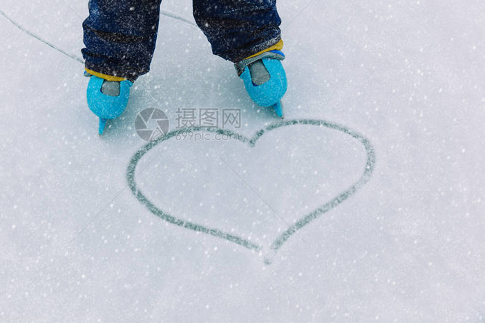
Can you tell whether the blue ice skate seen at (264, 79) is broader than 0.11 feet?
Yes.
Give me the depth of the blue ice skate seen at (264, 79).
About 5.5 feet.
